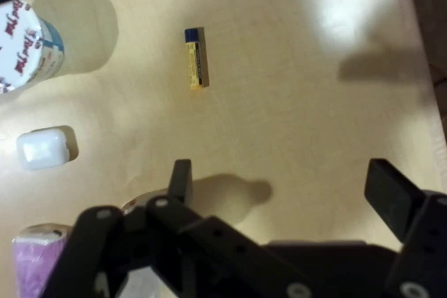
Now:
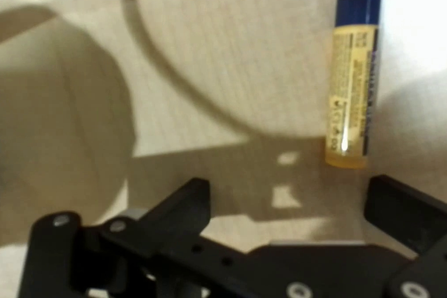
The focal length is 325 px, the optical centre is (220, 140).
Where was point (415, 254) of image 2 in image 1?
on the gripper
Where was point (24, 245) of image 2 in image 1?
[76, 75]
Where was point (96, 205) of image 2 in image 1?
[103, 60]
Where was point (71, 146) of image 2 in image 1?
[95, 36]
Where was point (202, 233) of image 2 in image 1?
on the gripper
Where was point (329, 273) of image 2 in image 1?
on the gripper
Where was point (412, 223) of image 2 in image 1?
on the gripper
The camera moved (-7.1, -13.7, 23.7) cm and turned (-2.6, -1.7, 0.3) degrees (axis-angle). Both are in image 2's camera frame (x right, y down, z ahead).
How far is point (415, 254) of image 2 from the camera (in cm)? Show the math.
Same point in image 1: it moves with the camera, so can't triangulate
Depth by eye ≈ 8.3 cm
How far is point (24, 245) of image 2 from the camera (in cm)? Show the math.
Same point in image 1: (76, 75)
Lens distortion: small
With the camera's turn undone = (76, 75) rotated by (2.6, 1.7, -0.3) degrees = (86, 61)
Parallax in y = 61 − 245 = -184 px
Pixels from centre = 61 − 140 = -79 px
Depth = (focal length × move down − pixels from centre × move ahead) / parallax = (325 × (-13.7) − (-79) × 23.7) / (-184) = (-4452.5 − (-1872.3)) / (-184) = -2580.2 / (-184) = 14.0 cm
